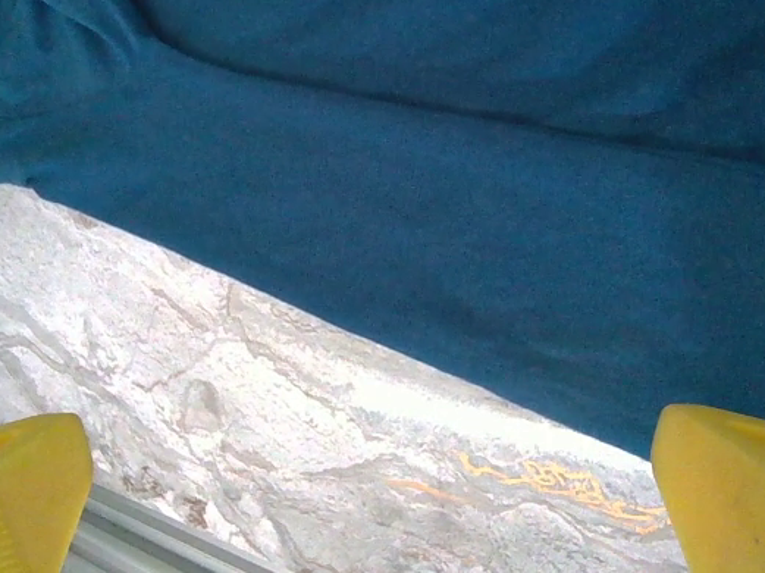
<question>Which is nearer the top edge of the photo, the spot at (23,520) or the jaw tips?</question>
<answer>The jaw tips are closer to the top edge than the spot at (23,520).</answer>
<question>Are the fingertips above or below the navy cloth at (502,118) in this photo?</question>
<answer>The fingertips appear below the navy cloth at (502,118) in the photo.</answer>
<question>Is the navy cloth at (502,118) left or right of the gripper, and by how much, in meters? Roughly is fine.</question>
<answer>Approximately 0.05m to the right.</answer>
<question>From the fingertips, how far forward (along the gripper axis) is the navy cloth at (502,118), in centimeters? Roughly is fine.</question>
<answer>Estimated 14cm.</answer>
